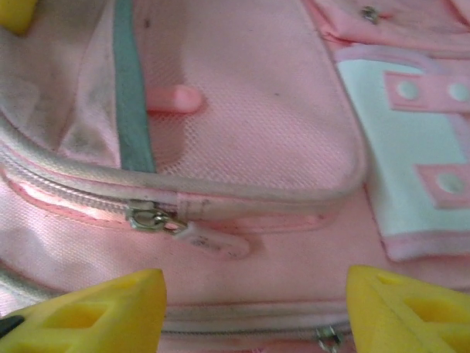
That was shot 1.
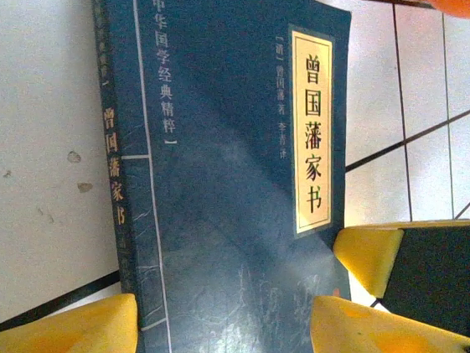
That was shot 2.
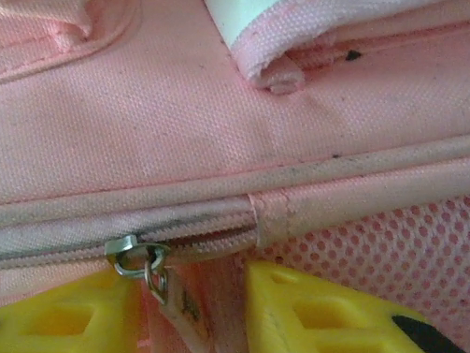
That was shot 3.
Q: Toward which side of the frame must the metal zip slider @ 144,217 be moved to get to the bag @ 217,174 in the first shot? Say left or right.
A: Right
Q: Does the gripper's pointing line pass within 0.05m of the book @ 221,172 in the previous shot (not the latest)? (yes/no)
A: Yes
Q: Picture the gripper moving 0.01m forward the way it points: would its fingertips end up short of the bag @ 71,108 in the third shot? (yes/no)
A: Yes
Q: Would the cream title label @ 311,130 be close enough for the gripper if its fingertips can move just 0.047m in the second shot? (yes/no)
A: No
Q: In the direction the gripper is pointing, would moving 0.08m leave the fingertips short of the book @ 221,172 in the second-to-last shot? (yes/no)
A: No
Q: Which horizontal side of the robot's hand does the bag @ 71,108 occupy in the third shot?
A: Left
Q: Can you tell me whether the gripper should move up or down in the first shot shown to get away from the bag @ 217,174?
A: Down
